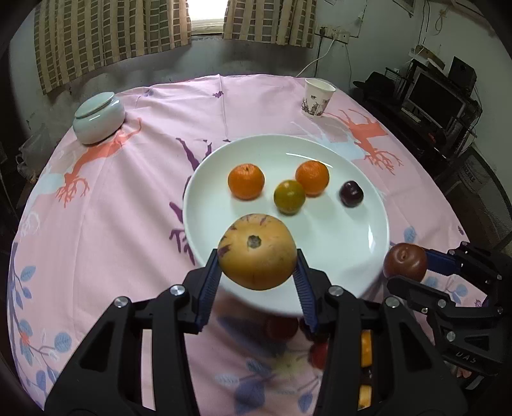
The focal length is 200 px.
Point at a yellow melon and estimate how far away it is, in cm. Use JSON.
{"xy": [257, 251], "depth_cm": 10.0}
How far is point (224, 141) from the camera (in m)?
0.327
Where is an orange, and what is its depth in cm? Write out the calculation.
Pixel: (246, 180)
Edges: (227, 181), (264, 181)
Apparent size = 264 - 227 = 37 px
True size ≈ 4.4 cm
Distance from the camera = focal length · true size / apparent size = 200 · 4.4 / 37 = 23.8 cm
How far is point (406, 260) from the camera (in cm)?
11.1
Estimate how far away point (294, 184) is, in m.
0.223
